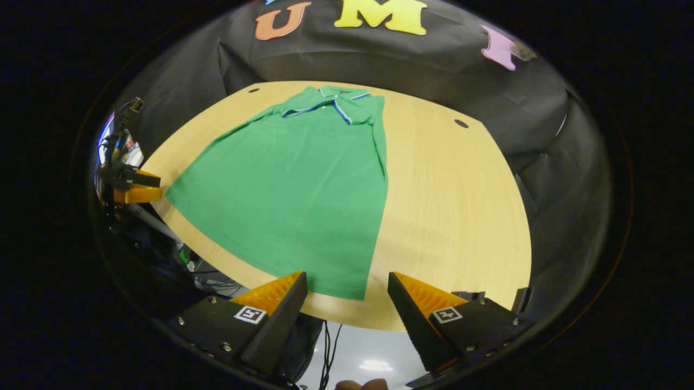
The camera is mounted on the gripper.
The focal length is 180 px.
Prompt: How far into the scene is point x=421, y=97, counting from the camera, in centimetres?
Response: 53.8

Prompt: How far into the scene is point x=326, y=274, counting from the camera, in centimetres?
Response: 17.9

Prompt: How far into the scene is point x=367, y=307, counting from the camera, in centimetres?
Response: 15.8

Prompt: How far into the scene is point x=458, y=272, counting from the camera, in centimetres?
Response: 18.2

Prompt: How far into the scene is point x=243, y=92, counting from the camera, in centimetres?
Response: 54.0

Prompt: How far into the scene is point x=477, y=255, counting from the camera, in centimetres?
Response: 19.5

